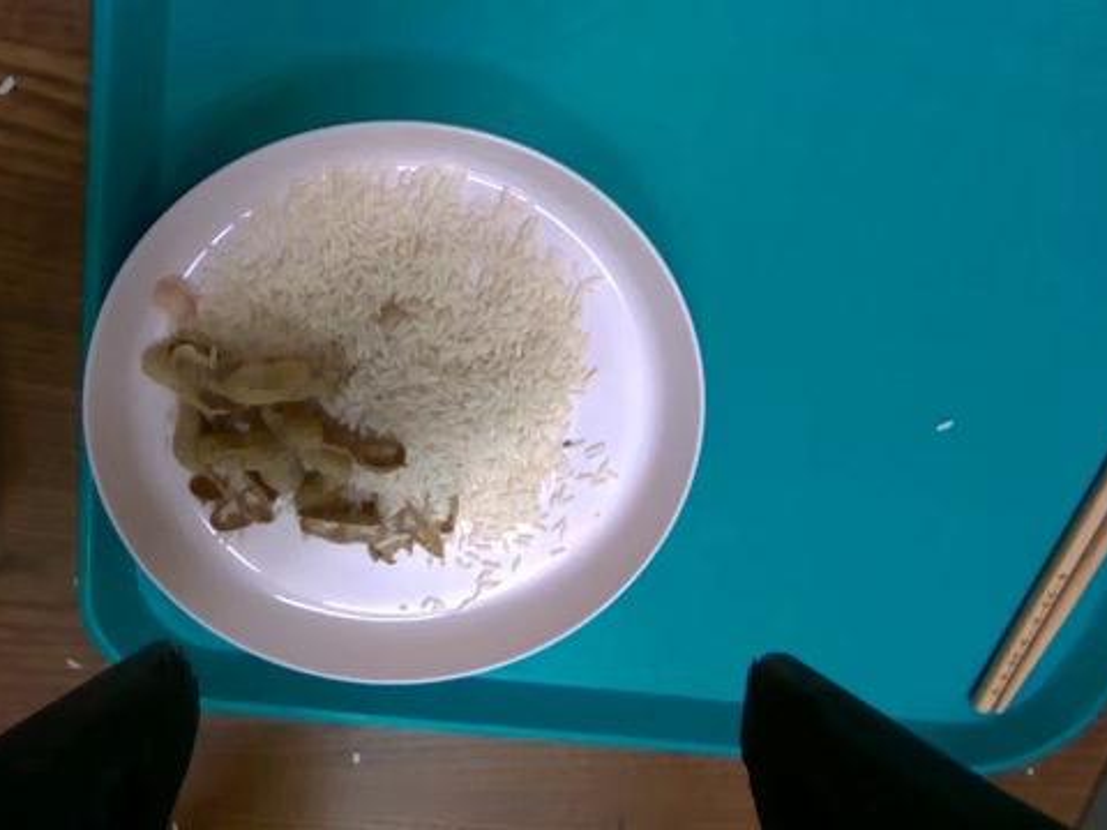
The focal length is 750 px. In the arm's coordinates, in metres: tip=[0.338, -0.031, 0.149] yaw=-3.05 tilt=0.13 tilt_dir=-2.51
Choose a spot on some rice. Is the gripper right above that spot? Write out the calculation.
Rice: at (386, 277)
Going straight down, the gripper lands at: (420, 356)
Offset right in the picture ≈ -0.010 m
Offset up in the picture ≈ 0.023 m
Picture right, in the arm's axes = (cos(yaw), sin(yaw)) = (cos(-3.05), sin(-3.05)) = (-0.996, -0.091)
Picture up, in the arm's axes = (-sin(yaw), cos(yaw)) = (0.091, -0.996)
Move = offset right * picture right + offset up * picture up = -0.010 * (-0.996, -0.091) + 0.023 * (0.091, -0.996) = (0.012, -0.022) m
Goal = tip + move = (0.338, -0.031) + (0.012, -0.022) = (0.350, -0.053) m
Distance to move = sqrt(0.012^2 + (-0.022)^2) = 0.025 m
Lined up (within 0.02 m)? 0.025 >= 0.02, so no
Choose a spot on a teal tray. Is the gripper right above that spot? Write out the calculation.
Teal tray: at (902, 171)
Going straight down, the gripper lands at: (420, 356)
Offset right in the picture ≈ 0.149 m
Offset up in the picture ≈ 0.052 m
Picture right, in the arm's axes = (cos(yaw), sin(yaw)) = (cos(-3.05), sin(-3.05)) = (-0.996, -0.091)
Picture up, in the arm's axes = (-sin(yaw), cos(yaw)) = (0.091, -0.996)
Move = offset right * picture right + offset up * picture up = 0.149 * (-0.996, -0.091) + 0.052 * (0.091, -0.996) = (-0.144, -0.065) m
Goal = tip + move = (0.338, -0.031) + (-0.144, -0.065) = (0.194, -0.096) m
Distance to move = sqrt((-0.144)^2 + (-0.065)^2) = 0.158 m
Lined up (within 0.02 m)? 0.158 >= 0.02, so no
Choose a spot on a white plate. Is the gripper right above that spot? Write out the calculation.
White plate: at (319, 609)
Going straight down, the gripper lands at: (420, 356)
Offset right in the picture ≈ -0.038 m
Offset up in the picture ≈ -0.096 m
Picture right, in the arm's axes = (cos(yaw), sin(yaw)) = (cos(-3.05), sin(-3.05)) = (-0.996, -0.091)
Picture up, in the arm's axes = (-sin(yaw), cos(yaw)) = (0.091, -0.996)
Move = offset right * picture right + offset up * picture up = -0.038 * (-0.996, -0.091) + (-0.096) * (0.091, -0.996) = (0.029, 0.099) m
Goal = tip + move = (0.338, -0.031) + (0.029, 0.099) = (0.367, 0.068) m
Distance to move = sqrt(0.029^2 + 0.099^2) = 0.103 m
Lined up (within 0.02 m)? 0.103 >= 0.02, so no
